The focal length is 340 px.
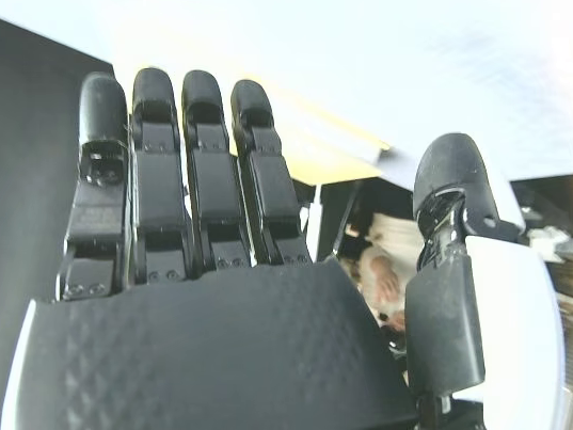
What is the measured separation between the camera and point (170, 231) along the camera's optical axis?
85mm

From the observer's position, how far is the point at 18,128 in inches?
16.80

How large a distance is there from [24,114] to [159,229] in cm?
47.5

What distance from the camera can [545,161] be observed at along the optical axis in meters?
0.273

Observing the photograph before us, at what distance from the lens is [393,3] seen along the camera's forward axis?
6.59 inches

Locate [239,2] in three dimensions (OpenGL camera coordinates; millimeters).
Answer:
(-28, 126, -203)

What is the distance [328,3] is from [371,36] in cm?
3.3

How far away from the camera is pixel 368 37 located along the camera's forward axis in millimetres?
199

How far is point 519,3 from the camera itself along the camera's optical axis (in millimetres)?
141

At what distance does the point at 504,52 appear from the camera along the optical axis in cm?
17.3

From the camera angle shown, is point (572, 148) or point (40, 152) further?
point (40, 152)

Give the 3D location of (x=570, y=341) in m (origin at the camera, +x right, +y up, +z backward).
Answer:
(1.483, -0.662, -1.638)

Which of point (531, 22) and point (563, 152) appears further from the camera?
point (563, 152)

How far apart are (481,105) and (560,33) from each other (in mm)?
81

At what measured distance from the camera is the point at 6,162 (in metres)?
0.425

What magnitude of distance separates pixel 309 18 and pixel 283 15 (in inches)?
0.67

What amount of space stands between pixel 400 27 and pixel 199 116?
13.3 centimetres

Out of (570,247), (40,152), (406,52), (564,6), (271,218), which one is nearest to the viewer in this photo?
(271,218)

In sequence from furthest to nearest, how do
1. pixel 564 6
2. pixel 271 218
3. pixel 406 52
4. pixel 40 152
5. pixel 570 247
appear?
1. pixel 570 247
2. pixel 40 152
3. pixel 406 52
4. pixel 564 6
5. pixel 271 218

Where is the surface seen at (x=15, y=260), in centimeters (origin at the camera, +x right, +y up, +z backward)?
(-34.9, -5.9, -43.1)

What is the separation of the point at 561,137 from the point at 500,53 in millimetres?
103

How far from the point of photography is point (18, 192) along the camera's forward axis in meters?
0.434

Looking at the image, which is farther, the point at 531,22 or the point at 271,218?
the point at 531,22
